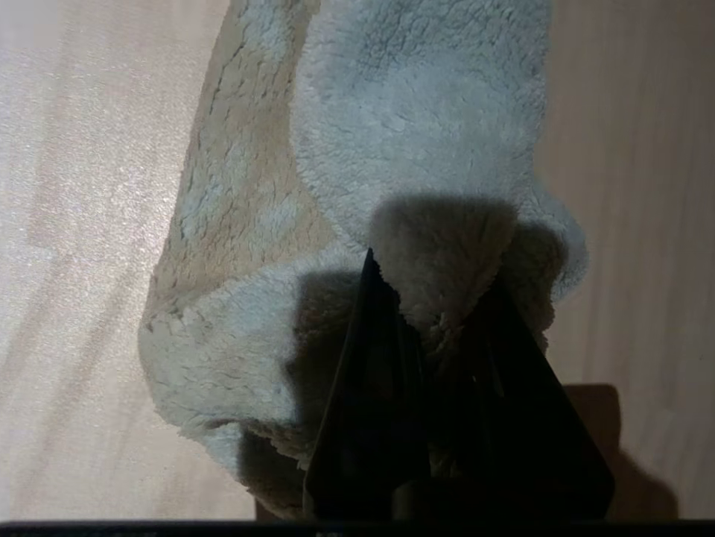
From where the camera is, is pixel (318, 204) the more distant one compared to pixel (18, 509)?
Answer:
no
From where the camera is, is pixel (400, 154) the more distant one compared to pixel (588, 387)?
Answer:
no
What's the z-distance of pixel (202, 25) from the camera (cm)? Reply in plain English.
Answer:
Roughly 15.9 centimetres from the viewpoint.
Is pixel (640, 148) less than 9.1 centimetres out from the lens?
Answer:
no
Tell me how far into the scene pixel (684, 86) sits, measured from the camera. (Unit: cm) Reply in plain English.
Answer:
Estimated at 17.3 centimetres.
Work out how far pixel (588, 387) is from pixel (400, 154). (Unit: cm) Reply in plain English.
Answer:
Just about 11.6 centimetres.
